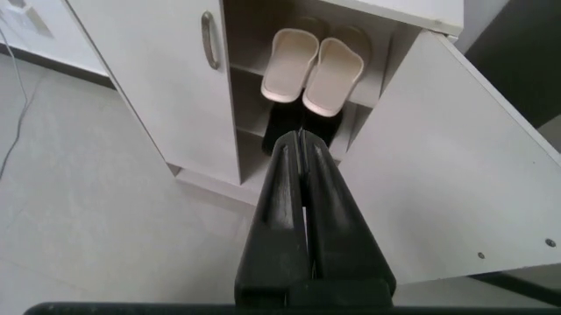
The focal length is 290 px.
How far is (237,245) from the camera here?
93.4 cm

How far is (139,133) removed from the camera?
3.635ft

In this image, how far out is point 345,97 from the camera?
524 mm

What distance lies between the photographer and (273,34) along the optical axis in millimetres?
605

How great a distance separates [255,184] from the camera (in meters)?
0.91

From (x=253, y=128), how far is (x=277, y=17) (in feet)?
0.92

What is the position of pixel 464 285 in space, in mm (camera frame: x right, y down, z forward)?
(620, 432, 942)

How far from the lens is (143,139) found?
43.35 inches

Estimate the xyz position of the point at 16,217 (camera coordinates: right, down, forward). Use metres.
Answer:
(-0.880, 0.206, 0.958)

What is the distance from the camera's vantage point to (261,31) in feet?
1.99

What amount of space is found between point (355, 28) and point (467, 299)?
0.93 m

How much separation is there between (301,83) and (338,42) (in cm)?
10.5

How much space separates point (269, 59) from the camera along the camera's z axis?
0.58 m

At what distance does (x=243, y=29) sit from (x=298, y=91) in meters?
0.21

